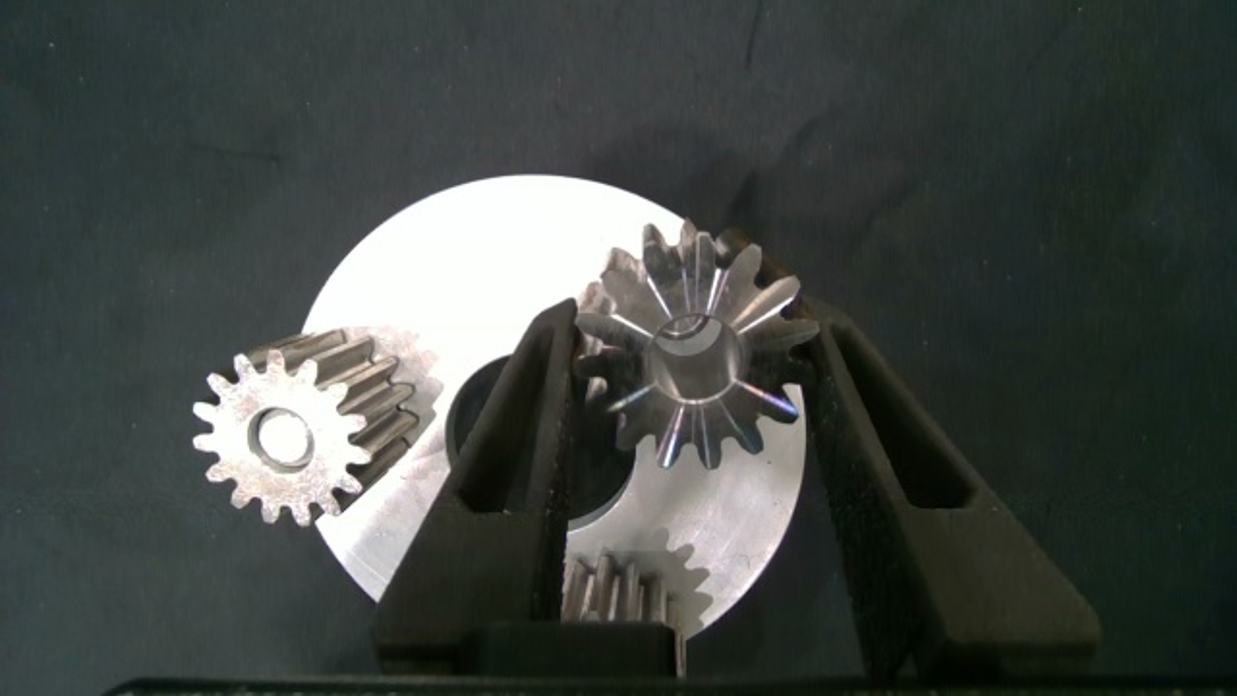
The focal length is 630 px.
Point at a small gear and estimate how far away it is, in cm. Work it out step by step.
Location: (312, 424)
Opposite edges: (275, 342), (339, 513)
Size in pixels = sqrt((339 - 275)**2 + (513 - 342)**2) = 183 px
Real size ~ 4.1 cm
Depth = focal length * real size / size in pixels = 630 * 4.1 / 183 = 14.1 cm
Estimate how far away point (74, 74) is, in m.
0.161
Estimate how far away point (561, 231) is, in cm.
15.1
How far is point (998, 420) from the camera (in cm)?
16.3
